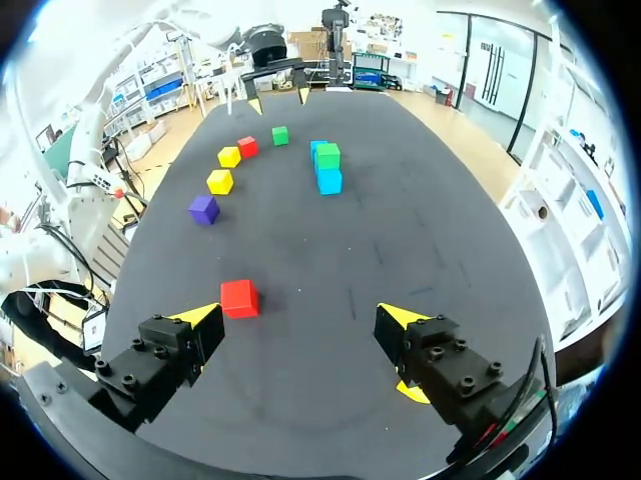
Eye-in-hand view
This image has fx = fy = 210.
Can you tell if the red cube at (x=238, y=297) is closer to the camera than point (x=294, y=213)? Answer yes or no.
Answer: Yes
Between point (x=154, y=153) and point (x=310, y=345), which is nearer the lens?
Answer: Point (x=310, y=345)
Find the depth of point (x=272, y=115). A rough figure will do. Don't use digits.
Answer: Fifty-three centimetres
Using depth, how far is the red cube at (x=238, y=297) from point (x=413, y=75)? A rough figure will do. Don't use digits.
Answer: Five hundred eighteen centimetres
